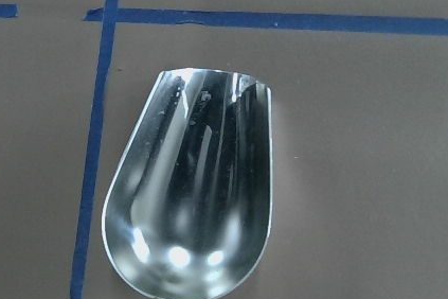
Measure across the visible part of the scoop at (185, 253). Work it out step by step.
True span ≈ 8.9 cm
Endpoints: (107, 253), (261, 253)
Span in the image = 261 - 107 = 154 px
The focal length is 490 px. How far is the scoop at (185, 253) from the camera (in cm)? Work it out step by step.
Depth = focal length · true span / span in the image = 490 · 8.9 / 154 = 28.3 cm
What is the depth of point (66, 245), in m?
0.345
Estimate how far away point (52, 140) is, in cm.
34.9
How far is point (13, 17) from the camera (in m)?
0.359
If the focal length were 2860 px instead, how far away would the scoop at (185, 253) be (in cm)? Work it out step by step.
Depth = focal length · true span / span in the image = 2860 · 8.9 / 154 = 165.3 cm
